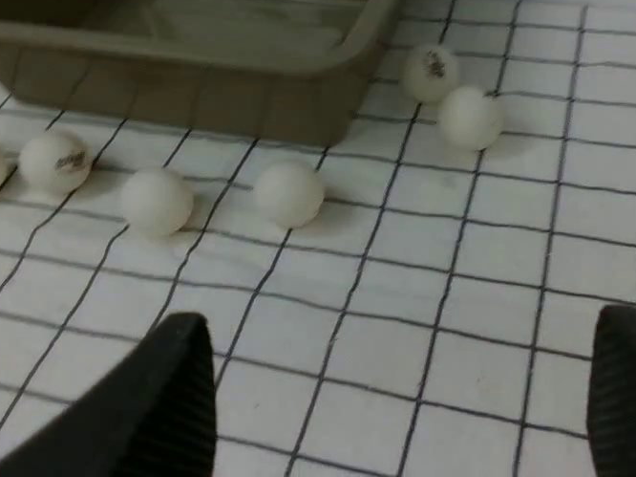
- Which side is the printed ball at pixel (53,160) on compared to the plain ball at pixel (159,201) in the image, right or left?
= left
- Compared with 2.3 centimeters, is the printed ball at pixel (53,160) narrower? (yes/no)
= No.
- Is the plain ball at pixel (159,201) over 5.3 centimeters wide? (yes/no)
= No.
